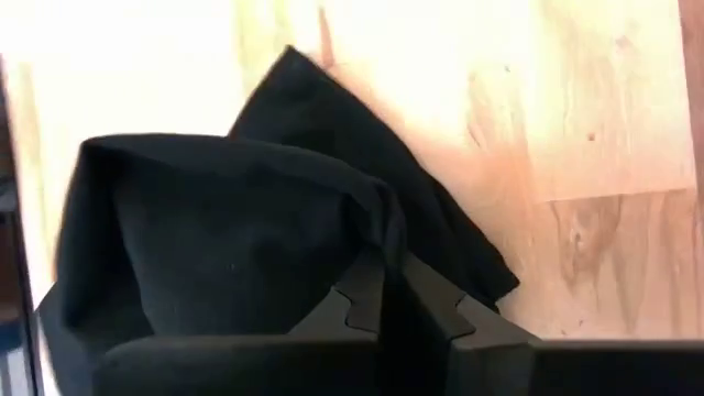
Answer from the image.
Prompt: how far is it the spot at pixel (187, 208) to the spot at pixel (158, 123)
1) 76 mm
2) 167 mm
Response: 1) 76 mm

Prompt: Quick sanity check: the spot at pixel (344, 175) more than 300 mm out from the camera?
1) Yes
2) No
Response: 2) No

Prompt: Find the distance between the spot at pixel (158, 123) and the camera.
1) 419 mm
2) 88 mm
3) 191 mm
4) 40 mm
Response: 3) 191 mm

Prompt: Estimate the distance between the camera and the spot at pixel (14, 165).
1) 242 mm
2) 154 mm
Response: 1) 242 mm

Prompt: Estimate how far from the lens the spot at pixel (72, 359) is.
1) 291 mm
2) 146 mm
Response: 2) 146 mm

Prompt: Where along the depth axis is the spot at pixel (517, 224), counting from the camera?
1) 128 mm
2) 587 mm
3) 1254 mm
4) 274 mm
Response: 1) 128 mm

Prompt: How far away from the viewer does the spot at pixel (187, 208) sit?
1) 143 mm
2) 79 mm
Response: 1) 143 mm

